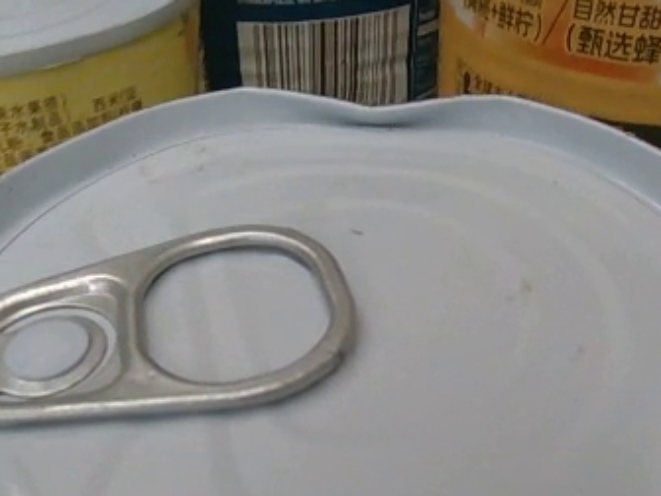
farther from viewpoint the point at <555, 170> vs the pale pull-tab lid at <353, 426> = The point at <555, 170>
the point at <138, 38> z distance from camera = 11.4 cm
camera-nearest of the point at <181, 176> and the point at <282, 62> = The point at <181, 176>
